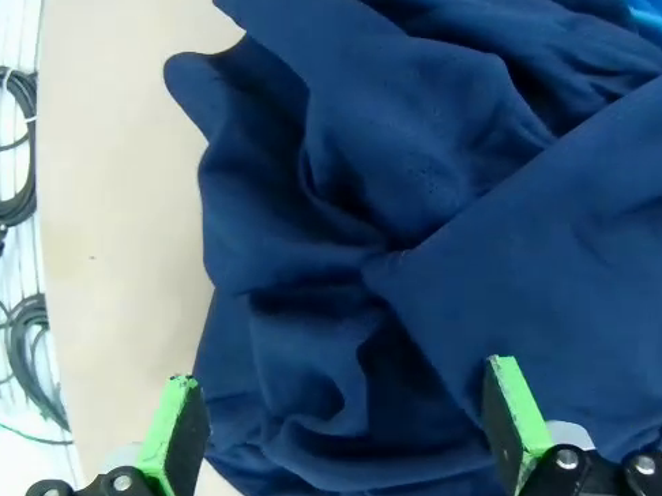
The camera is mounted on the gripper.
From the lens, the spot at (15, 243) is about 0.495m away.
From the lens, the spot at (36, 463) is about 0.571m away.
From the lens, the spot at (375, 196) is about 0.138m away.
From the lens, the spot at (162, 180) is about 0.283m away.
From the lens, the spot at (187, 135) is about 0.273m away.
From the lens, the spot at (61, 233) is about 0.308m away.
